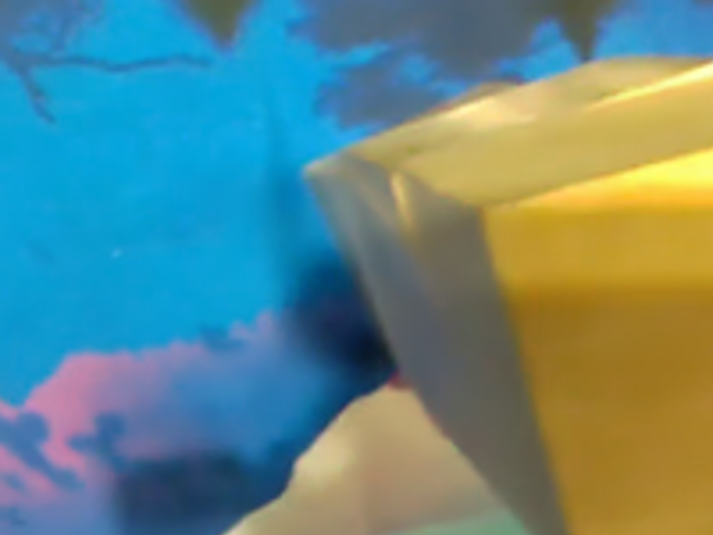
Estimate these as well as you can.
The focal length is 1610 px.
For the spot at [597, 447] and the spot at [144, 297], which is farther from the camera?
The spot at [144, 297].
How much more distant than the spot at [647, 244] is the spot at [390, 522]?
24.8 centimetres.
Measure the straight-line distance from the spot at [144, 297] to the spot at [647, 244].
24.8 centimetres.
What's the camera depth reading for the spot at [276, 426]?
45.7 centimetres.
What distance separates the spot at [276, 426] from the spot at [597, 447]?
24.1 centimetres.
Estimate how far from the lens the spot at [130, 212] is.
44.3 centimetres.
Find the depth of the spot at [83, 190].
44.0 centimetres.
